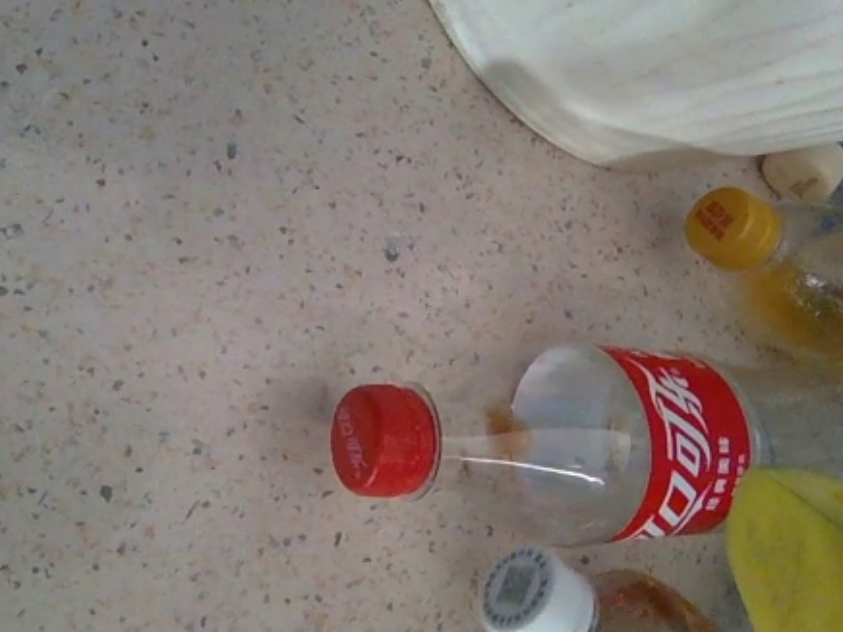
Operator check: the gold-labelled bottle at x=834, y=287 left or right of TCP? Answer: right
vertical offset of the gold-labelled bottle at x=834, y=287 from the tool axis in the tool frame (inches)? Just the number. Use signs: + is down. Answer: 3.1
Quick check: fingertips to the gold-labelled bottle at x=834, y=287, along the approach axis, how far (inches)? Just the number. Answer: 7.2
